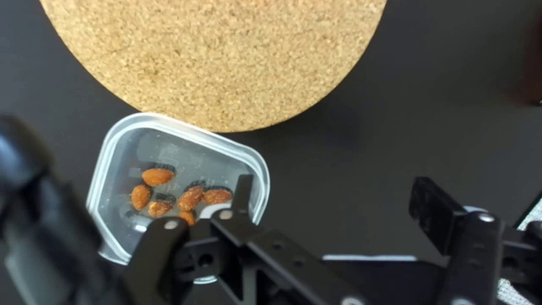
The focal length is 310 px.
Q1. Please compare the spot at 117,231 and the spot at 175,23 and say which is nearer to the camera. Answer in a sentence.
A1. The nearer to the camera, of the spot at 117,231 and the spot at 175,23, is the spot at 175,23.

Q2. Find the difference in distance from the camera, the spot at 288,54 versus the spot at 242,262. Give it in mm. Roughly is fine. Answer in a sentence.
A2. Measured from the camera, the spot at 288,54 sits behind the spot at 242,262 by 83mm.

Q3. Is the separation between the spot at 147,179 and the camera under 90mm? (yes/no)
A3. no

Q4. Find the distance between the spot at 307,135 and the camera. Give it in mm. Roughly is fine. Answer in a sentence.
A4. Looking through the camera, the spot at 307,135 is about 198mm away.

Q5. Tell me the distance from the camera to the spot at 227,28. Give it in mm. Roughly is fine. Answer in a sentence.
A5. Relative to the camera, the spot at 227,28 sits at a depth of 172mm.

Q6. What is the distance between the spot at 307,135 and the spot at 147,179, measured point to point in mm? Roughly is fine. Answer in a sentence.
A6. The vector from the spot at 307,135 to the spot at 147,179 has a length of 105mm.

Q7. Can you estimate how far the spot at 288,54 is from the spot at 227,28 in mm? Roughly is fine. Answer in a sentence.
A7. The distance of the spot at 227,28 from the spot at 288,54 is about 37mm.

